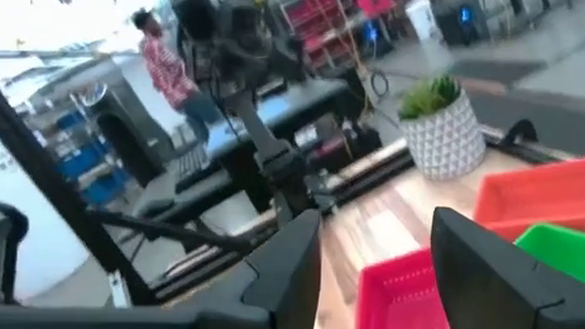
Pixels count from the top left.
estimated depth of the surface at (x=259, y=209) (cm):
113.2
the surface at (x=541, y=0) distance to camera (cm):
349.2
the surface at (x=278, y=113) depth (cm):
120.0
